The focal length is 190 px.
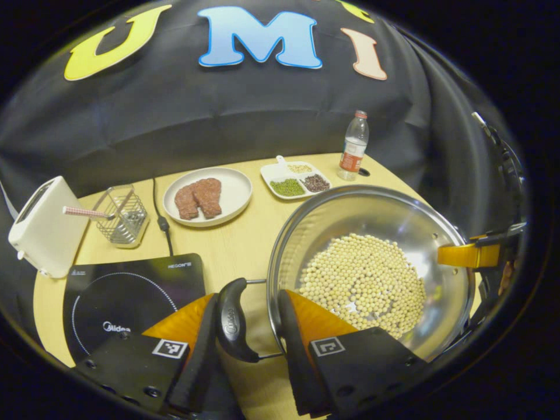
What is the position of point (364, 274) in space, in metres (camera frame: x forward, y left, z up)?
(0.211, -0.113, -0.092)

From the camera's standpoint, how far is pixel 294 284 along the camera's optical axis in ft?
0.626

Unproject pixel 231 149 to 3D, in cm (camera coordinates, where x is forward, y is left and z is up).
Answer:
(53.3, 14.2, 21.5)

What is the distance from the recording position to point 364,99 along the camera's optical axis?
54.4 cm

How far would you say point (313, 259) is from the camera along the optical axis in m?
0.222

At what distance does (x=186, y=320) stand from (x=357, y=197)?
9.15 inches

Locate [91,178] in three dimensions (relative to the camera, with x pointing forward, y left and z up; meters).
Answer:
(0.369, 0.608, 0.127)

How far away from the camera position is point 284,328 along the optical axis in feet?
0.297

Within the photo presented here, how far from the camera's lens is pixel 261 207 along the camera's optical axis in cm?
41.8

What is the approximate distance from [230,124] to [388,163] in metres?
0.783

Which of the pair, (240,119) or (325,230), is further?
(240,119)

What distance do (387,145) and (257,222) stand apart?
2.561 feet

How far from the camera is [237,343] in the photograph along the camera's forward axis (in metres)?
0.085

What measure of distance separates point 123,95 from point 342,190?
0.571 metres

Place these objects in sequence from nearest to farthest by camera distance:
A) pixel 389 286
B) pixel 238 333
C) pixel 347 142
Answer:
1. pixel 238 333
2. pixel 389 286
3. pixel 347 142

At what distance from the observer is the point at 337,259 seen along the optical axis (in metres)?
0.226

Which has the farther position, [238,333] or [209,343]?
[238,333]

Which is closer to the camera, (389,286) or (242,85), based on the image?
(389,286)

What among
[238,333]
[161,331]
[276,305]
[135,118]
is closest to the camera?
[161,331]

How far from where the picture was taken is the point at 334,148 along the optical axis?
0.671 meters

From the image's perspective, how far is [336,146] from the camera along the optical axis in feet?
2.190

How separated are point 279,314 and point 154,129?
554 millimetres

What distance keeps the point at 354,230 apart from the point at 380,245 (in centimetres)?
5.1
